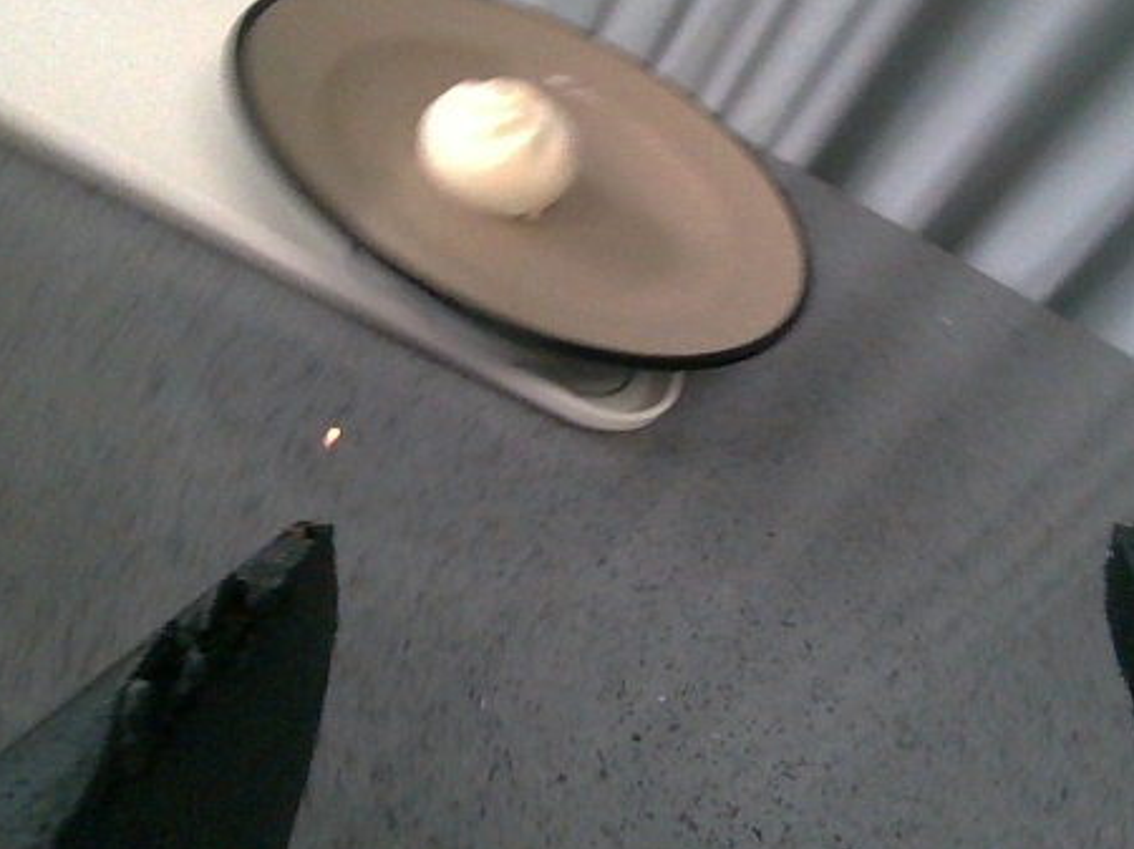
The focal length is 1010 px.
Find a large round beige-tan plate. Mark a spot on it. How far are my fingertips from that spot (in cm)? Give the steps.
Where the fingertips would meet: pixel (699, 555), depth ~ 10.0 cm
Large round beige-tan plate: pixel (666, 260), depth ~ 41.1 cm
Forward = object depth - fingertip depth = 41.1 - 10.0 = 31.1 cm
Right of the fingertips ~ 1.1 cm
Down from the fingertips ~ -5.1 cm
Distance = sqrt(forward**2 + right**2 + down**2) = sqrt(31.1**2 + 1.1**2 + (-5.1)**2) = 31.5 cm
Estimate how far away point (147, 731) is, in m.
0.07
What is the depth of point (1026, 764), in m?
0.33
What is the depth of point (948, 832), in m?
0.29
